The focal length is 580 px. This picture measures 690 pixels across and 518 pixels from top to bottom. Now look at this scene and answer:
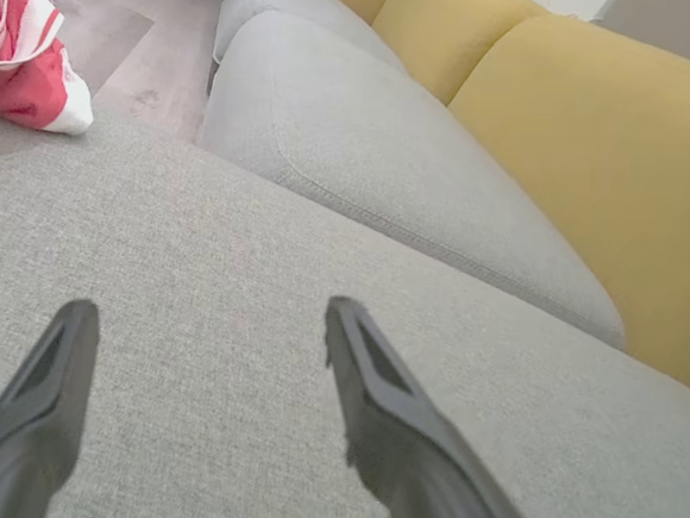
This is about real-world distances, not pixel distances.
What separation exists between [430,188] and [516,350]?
1.207ft

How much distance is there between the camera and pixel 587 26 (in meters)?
1.467

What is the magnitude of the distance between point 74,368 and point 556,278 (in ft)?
2.532

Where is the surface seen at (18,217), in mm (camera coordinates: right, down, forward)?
(-145, -19, 238)

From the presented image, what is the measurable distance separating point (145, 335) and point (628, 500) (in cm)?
27.4

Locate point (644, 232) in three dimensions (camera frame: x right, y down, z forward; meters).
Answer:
(0.430, -0.038, 0.965)

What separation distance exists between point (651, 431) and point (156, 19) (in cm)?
227.7

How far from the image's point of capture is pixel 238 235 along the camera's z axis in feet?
1.097

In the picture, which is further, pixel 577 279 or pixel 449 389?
pixel 577 279

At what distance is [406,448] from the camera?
0.258 ft

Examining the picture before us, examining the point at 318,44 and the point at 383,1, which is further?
the point at 383,1

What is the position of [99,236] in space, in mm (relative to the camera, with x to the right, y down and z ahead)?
(-115, -11, 259)

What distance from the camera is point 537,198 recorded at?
1217 mm

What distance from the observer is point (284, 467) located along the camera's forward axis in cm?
21.7

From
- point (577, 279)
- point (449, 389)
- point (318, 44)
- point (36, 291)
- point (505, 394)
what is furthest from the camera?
point (318, 44)

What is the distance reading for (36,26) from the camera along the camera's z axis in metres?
0.287

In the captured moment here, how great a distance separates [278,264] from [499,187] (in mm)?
706

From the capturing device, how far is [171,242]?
290 millimetres

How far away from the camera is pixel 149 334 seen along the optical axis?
22.9 centimetres

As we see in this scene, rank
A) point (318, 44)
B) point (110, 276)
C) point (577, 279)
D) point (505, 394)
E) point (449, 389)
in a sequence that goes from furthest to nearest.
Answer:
point (318, 44)
point (577, 279)
point (505, 394)
point (449, 389)
point (110, 276)

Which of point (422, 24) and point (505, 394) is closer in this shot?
point (505, 394)

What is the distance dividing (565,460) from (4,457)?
324 millimetres

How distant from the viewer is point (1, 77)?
27.8 centimetres
